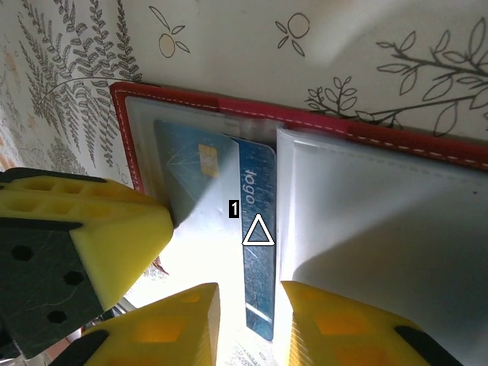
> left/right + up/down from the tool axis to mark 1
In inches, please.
Move the gripper 0.1 inches to the right and 0.5 inches up.
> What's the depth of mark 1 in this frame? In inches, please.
It's about 4.0 inches away.
